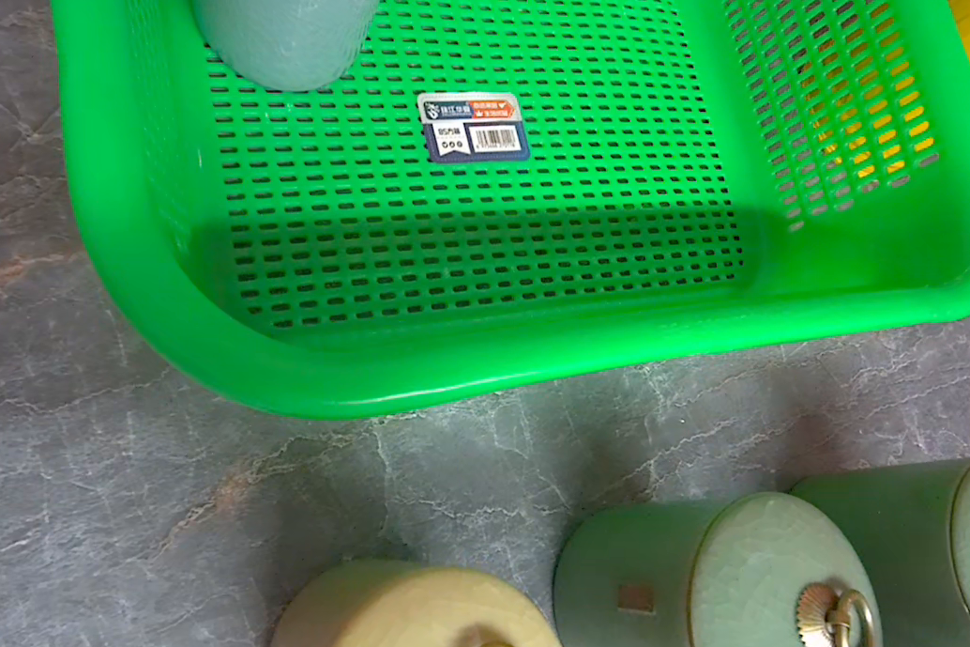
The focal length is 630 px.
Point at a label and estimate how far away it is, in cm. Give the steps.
Position in the image: (470, 123)
Endpoints: (472, 92), (474, 160)
Size in the image = √((474 − 472)² + (160 − 92)²) = 68 px
True size ≈ 3.4 cm
Depth = focal length × true size ÷ size in the image = 630 × 3.4 ÷ 68 = 31.5 cm
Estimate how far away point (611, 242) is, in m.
0.322
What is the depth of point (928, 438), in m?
0.374
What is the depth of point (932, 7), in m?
0.290
